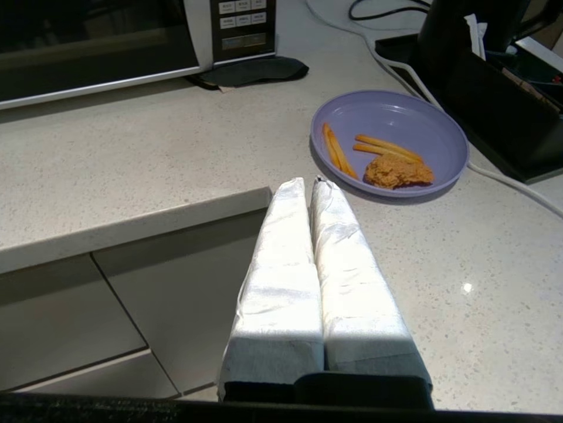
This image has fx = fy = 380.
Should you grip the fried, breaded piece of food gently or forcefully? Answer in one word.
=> Gently
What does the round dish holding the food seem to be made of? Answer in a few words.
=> Probably plastic
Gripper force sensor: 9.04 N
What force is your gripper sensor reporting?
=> My gripper force sensor reads 9.04 N.
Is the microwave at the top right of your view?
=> No, it's at the top left.
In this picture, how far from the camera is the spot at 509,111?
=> Approx. 47.2 centimeters.
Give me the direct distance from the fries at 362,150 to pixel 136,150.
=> Approx. 29.0 centimeters.
